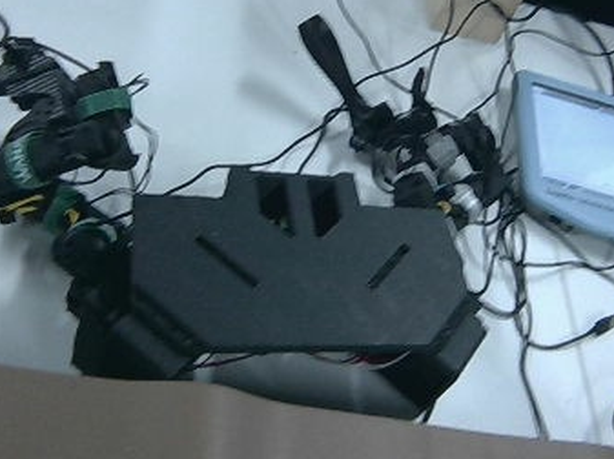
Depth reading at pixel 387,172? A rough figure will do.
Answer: 89 centimetres
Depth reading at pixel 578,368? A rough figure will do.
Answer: 82 centimetres
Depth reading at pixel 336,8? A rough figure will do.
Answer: 108 centimetres
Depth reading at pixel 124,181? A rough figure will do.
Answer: 80 centimetres
